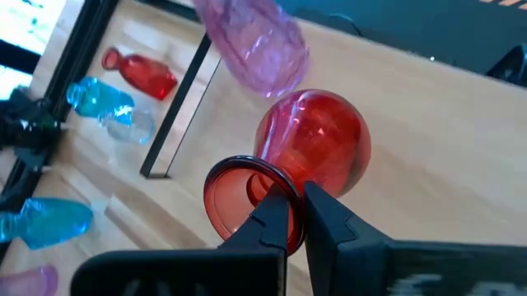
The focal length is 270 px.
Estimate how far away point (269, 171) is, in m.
0.099
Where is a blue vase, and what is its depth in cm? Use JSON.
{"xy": [52, 220], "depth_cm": 45.8}
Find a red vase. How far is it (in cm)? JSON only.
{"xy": [145, 72], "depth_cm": 44.0}
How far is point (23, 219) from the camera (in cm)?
43.2
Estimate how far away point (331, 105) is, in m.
0.143
